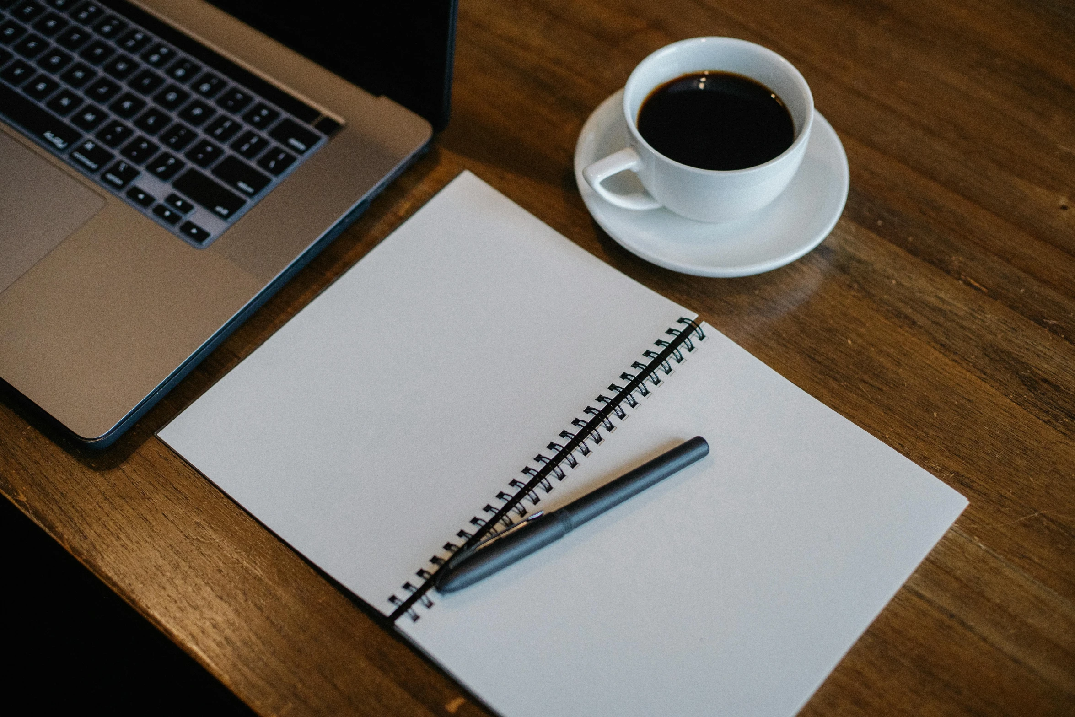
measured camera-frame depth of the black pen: 45.3 cm
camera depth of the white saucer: 53.0 cm
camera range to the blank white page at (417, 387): 49.6 cm
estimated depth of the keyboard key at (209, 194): 51.8 cm
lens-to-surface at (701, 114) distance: 52.6 cm
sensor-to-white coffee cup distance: 48.7 cm
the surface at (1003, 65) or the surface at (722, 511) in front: the surface at (722, 511)
